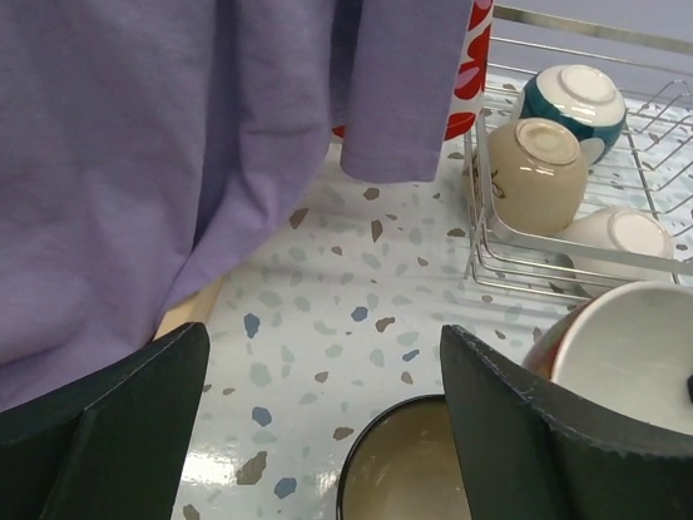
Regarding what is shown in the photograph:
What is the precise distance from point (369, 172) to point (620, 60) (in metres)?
0.473

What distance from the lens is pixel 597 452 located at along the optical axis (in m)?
0.060

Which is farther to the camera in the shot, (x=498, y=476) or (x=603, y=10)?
(x=603, y=10)

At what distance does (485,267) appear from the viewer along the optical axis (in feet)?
1.478

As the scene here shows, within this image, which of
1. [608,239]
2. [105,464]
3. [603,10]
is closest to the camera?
[105,464]

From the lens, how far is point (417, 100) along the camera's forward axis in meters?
0.284

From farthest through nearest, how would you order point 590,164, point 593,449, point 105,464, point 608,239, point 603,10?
point 603,10 > point 590,164 > point 608,239 > point 105,464 > point 593,449

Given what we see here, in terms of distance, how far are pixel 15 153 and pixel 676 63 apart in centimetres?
73.4

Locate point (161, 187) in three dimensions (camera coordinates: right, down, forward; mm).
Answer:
(-114, -45, 300)

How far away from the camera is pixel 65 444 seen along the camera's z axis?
0.242 ft

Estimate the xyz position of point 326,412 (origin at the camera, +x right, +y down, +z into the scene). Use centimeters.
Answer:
(-1.5, 11.3, 36.0)

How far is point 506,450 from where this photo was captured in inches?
3.62

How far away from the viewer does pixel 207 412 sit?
35.0cm

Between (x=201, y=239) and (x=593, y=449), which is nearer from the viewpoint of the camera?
(x=593, y=449)

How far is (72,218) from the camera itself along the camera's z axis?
30.4 centimetres

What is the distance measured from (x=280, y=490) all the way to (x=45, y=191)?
24.0 centimetres

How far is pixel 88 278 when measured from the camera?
323mm

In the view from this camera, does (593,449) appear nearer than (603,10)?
Yes

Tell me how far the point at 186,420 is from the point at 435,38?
221 mm

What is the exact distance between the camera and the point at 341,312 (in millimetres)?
408

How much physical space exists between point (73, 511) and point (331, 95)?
26.8 centimetres

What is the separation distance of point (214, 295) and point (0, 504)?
333mm

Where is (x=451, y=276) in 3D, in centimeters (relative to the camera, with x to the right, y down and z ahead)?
(9.5, 1.5, 44.3)
